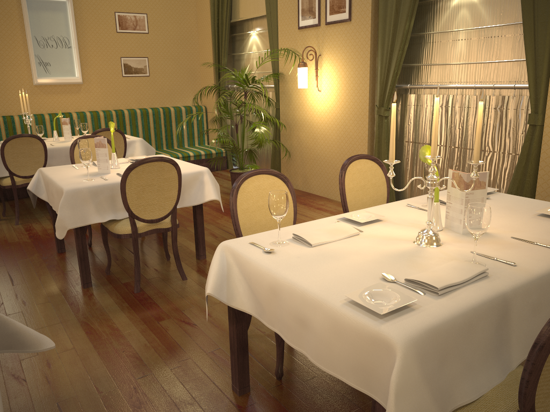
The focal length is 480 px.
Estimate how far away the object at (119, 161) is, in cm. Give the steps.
Edge pixels: (94, 164), (127, 160)
Actual size ~ 28.6 cm
Size in pixels = sqrt((127 - 94)**2 + (164 - 160)**2) = 33 px
Distance = focal length * actual size / size in pixels = 480 * 28.6 / 33 = 416.0 cm
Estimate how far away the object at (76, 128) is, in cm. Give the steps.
Edge pixels: (77, 118), (76, 135)
Actual size ~ 21.9 cm
Size in pixels = sqrt((77 - 76)**2 + (135 - 118)**2) = 17 px
Distance = focal length * actual size / size in pixels = 480 * 21.9 / 17 = 618.4 cm
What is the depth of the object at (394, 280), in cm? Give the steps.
Edge pixels: (381, 273), (422, 295)
Actual size ~ 15.5 cm
Size in pixels = sqrt((422 - 381)**2 + (295 - 273)**2) = 47 px
Distance = focal length * actual size / size in pixels = 480 * 15.5 / 47 = 158.3 cm
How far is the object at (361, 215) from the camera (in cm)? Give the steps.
Edge pixels: (343, 216), (384, 216)
Actual size ~ 20.0 cm
Size in pixels = 384 - 343 = 41 px
Distance = focal length * actual size / size in pixels = 480 * 20.0 / 41 = 234.1 cm
